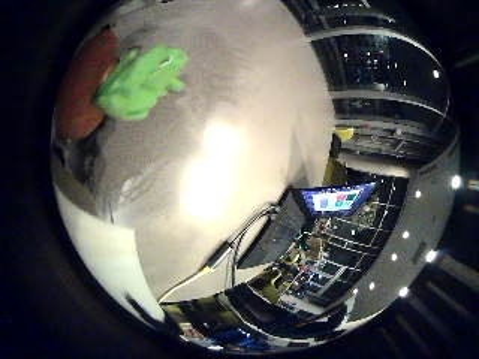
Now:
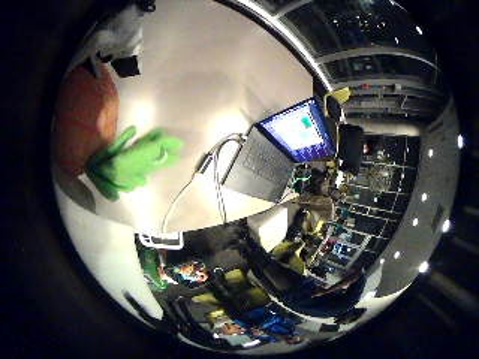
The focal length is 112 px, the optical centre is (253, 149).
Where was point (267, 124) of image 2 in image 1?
[306, 193]
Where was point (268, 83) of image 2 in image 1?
[310, 127]
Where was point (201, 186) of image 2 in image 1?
[209, 273]
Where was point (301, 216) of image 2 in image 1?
hidden
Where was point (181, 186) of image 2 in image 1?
[183, 277]
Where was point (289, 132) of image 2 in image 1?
[326, 201]
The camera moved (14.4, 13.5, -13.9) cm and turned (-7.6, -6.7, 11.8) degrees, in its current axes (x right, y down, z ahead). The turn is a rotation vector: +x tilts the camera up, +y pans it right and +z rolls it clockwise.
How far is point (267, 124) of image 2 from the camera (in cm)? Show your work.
Same point in image 1: (306, 193)
Lens distortion: too large to triangulate
Estimated depth: about 40.0 cm
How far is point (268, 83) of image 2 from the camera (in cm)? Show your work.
Same point in image 1: (310, 127)
Lens distortion: too large to triangulate
Estimated depth: about 46.0 cm
